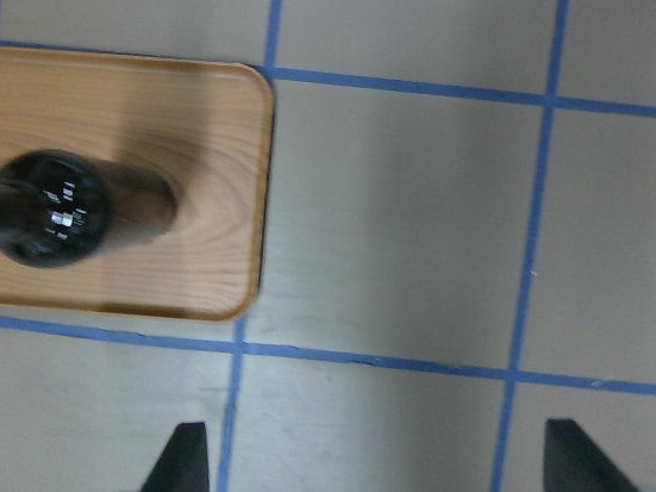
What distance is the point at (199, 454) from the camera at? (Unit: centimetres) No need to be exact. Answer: 14 centimetres
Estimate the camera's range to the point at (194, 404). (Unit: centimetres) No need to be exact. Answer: 49 centimetres
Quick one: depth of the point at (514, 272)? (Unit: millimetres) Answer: 479 millimetres
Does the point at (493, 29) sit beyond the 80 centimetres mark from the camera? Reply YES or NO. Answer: NO
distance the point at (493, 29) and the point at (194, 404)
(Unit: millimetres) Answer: 416 millimetres
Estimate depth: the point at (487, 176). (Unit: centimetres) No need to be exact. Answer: 47 centimetres
